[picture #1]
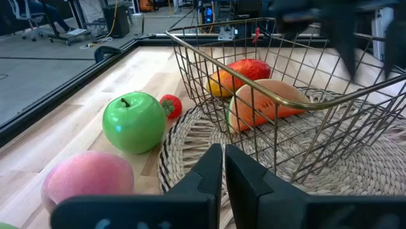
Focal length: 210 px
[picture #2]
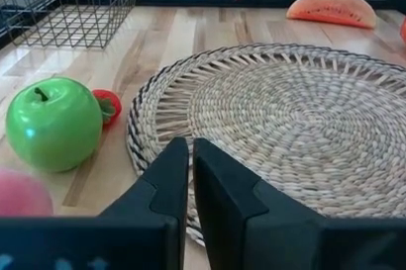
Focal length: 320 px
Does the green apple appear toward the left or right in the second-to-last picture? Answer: left
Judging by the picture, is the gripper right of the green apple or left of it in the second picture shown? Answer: right
